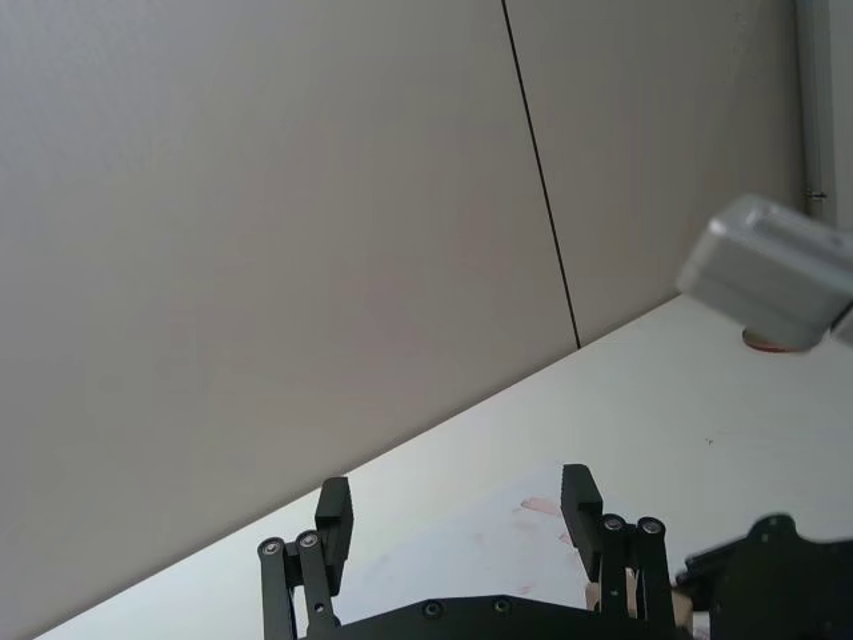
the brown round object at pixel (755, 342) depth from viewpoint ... 0.521 metres.
